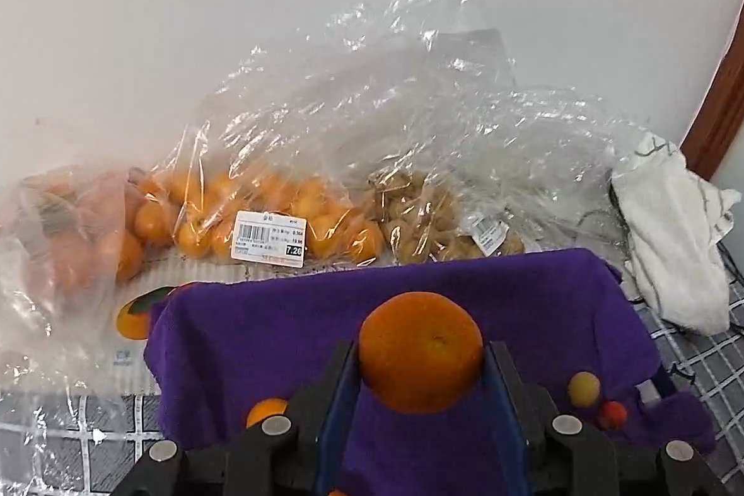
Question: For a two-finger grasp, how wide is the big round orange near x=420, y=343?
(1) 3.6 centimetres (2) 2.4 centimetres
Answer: (1)

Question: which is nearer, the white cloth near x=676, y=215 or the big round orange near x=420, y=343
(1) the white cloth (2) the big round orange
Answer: (2)

